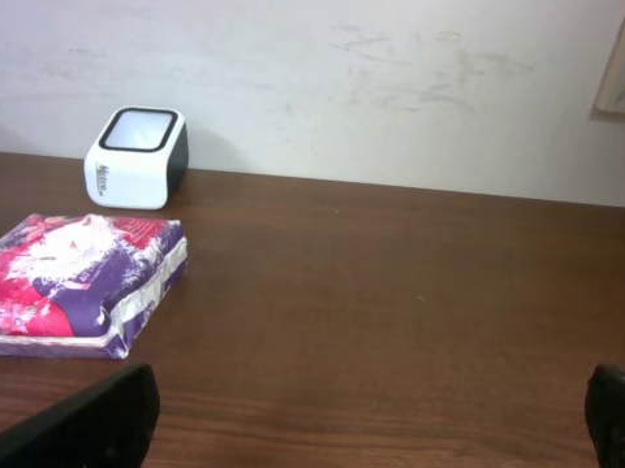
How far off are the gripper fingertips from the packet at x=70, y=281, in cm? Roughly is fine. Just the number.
28
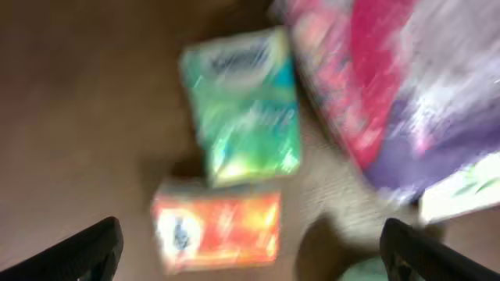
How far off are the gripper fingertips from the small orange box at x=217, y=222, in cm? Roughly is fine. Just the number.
6
